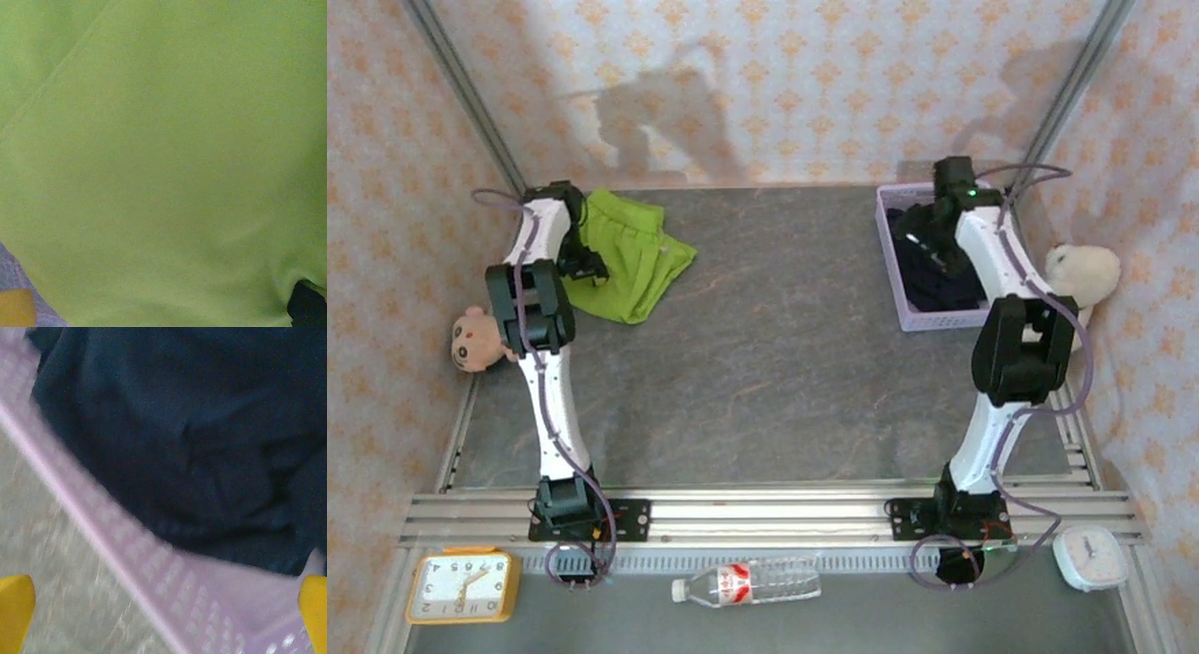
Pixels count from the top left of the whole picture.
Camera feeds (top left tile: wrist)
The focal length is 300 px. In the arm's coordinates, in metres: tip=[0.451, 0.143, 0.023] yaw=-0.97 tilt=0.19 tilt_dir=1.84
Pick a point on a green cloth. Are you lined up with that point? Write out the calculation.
Green cloth: pixel (179, 168)
Where the gripper would land: (165, 283)
Gap right in the image ≈ 0.004 m
Gap up in the image ≈ 0.040 m
Image right, in the arm's axes = (cos(yaw), sin(yaw)) = (cos(-0.97), sin(-0.97)) = (0.565, -0.825)
Image up, in the arm's axes = (-sin(yaw), cos(yaw)) = (0.825, 0.565)
Move = gap right × image right + gap up × image up = 0.004 × (0.565, -0.825) + 0.040 × (0.825, 0.565) = (0.035, 0.019) m
New position = tip + move = (0.451, 0.143) + (0.035, 0.019) = (0.486, 0.162) m
Length of the move = √(0.035² + 0.019²) = 0.040 m
Lined up (within 0.02 m)? 0.040 ≥ 0.02, so no
